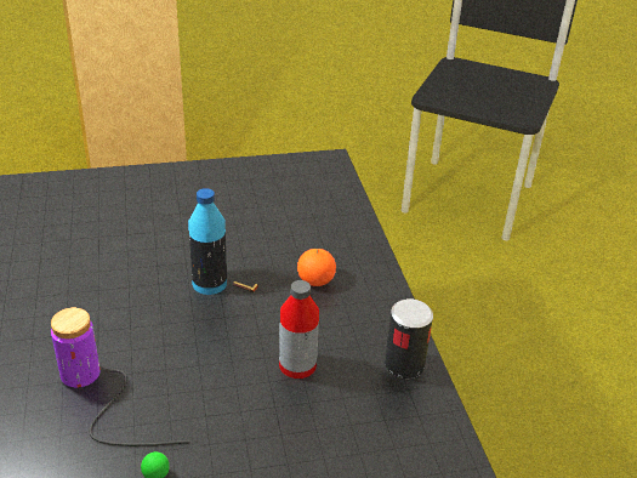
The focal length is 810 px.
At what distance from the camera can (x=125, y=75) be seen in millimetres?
2488

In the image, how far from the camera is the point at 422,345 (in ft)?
4.229

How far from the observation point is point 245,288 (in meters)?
1.487

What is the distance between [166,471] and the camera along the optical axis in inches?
44.99

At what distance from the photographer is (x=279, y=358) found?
1329mm

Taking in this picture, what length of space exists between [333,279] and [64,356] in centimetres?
51.5

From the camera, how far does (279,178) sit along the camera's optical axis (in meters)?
1.792

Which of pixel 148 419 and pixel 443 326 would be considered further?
pixel 443 326

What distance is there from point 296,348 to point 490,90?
1.817m

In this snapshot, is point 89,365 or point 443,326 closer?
point 89,365

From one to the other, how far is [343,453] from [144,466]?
0.950ft

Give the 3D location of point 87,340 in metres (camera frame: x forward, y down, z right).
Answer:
(1.238, 0.155, -0.353)

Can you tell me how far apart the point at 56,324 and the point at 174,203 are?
1.734 ft

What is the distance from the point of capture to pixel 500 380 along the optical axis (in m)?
2.371

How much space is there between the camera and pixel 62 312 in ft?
4.085

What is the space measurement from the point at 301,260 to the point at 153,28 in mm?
1239

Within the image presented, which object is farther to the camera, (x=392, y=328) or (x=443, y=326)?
(x=443, y=326)

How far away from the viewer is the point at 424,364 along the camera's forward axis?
4.362ft

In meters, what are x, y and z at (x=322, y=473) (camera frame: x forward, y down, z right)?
(1.178, 0.339, 0.005)

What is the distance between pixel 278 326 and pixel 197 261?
18.5cm

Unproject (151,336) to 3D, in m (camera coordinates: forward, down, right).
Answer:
(1.384, 0.167, -0.286)
